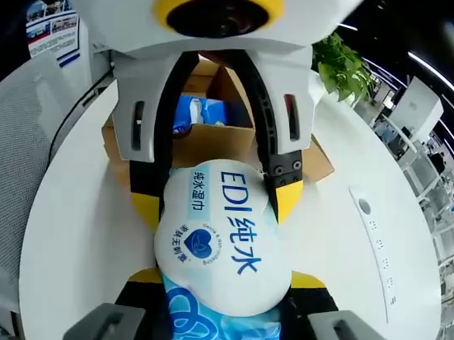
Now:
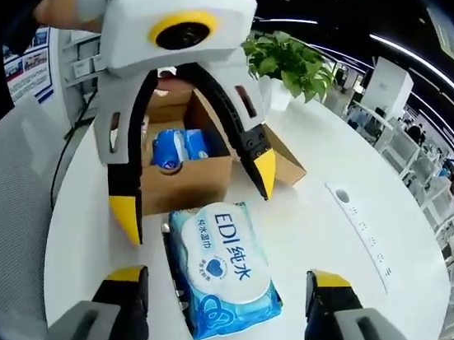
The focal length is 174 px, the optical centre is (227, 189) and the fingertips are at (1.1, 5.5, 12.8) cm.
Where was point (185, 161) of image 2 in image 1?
[197, 124]
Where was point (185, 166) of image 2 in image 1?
[196, 130]
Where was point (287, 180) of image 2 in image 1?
[313, 175]
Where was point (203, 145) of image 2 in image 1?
[222, 115]
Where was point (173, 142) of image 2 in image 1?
[189, 108]
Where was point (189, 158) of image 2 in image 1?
[203, 123]
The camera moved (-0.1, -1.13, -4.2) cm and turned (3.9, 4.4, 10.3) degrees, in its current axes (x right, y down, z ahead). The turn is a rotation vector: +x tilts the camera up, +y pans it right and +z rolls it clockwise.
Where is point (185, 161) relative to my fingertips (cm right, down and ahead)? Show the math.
In image 1: (197, 124)
Lens distortion: too large to triangulate
Depth by eye: about 19.1 cm
Right of the camera = (x - centre x) * depth / focal length = (185 - 227) * 19.1 / 174 = -4.6 cm
Down from the camera = (y - centre y) * depth / focal length = (161 - 189) * 19.1 / 174 = -3.1 cm
Offset = (right, down, depth) - fingertips = (-4.6, -3.1, 19.1) - (1.1, 5.5, 12.8) = (-5.7, -8.6, 6.3) cm
Between the fingers? no
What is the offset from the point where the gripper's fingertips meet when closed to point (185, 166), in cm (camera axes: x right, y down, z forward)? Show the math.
In image 1: (196, 130)
Lens distortion: too large to triangulate
Depth by eye: about 19.5 cm
Right of the camera = (x - centre x) * depth / focal length = (185 - 227) * 19.5 / 174 = -4.7 cm
Down from the camera = (y - centre y) * depth / focal length = (166 - 189) * 19.5 / 174 = -2.6 cm
Offset = (right, down, depth) - fingertips = (-4.7, -2.6, 19.5) - (1.1, 5.5, 12.8) = (-5.8, -8.1, 6.7) cm
Between the fingers? no
